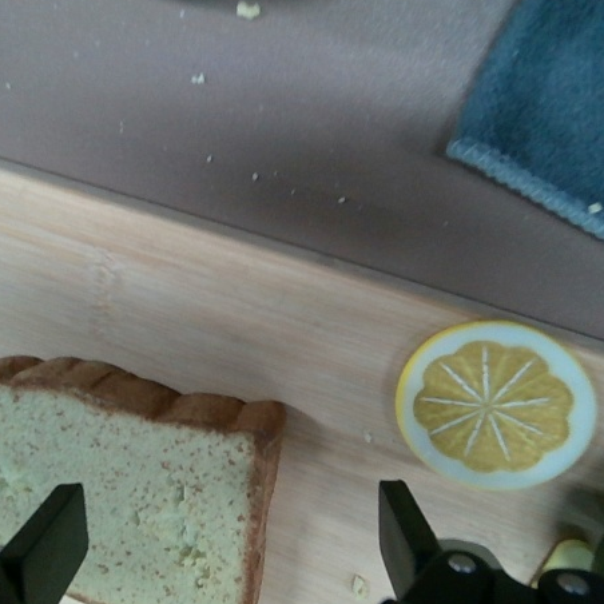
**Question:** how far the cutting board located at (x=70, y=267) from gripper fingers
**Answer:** 99 mm

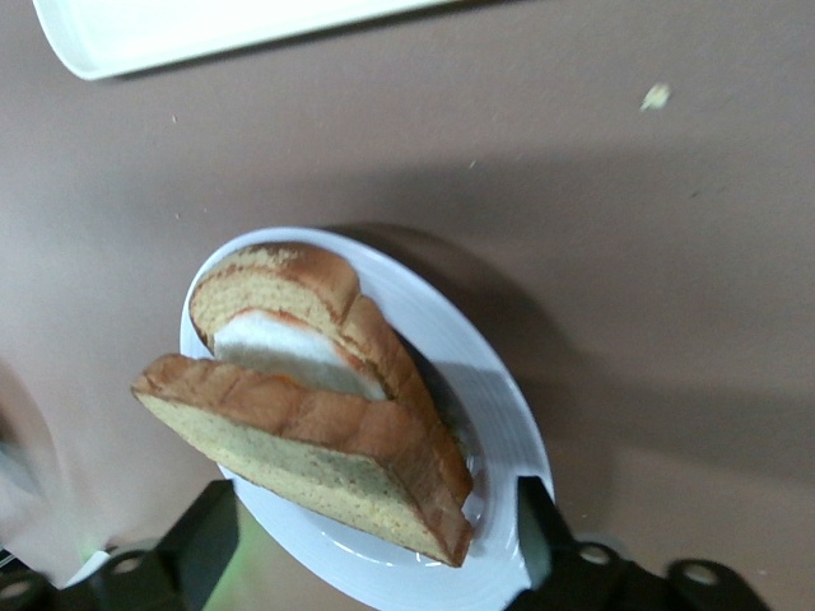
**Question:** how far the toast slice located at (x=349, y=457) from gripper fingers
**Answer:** 18 mm

